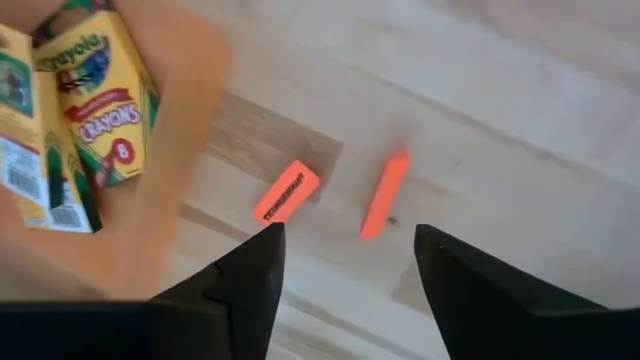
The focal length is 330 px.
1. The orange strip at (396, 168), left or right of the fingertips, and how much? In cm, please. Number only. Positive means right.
3.5
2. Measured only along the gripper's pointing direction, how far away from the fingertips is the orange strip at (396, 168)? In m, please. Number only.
0.089
